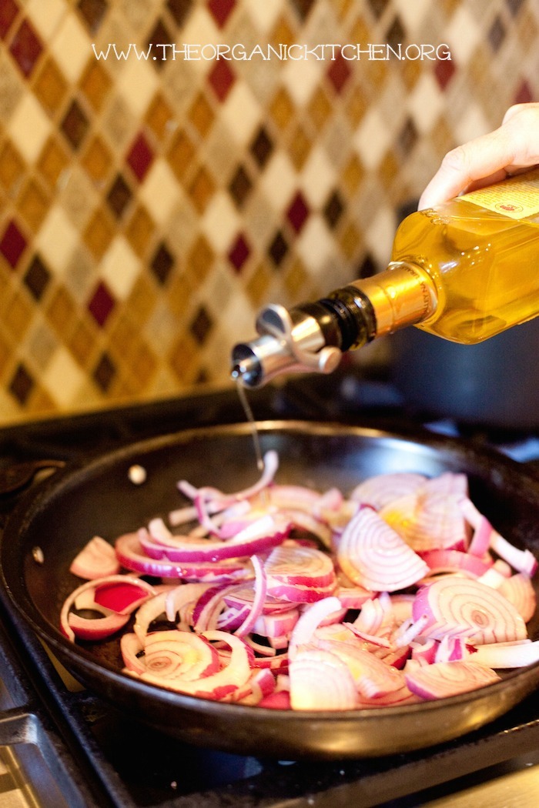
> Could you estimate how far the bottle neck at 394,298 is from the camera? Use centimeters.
Approximately 65 centimeters.
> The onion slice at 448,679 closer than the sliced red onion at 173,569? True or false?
True.
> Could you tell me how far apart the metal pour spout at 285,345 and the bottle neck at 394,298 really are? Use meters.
Approximately 0.07 meters.
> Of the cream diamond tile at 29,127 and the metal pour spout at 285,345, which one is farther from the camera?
The cream diamond tile.
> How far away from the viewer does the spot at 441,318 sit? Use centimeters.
Approximately 70 centimeters.
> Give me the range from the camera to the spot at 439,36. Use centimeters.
Approximately 97 centimeters.
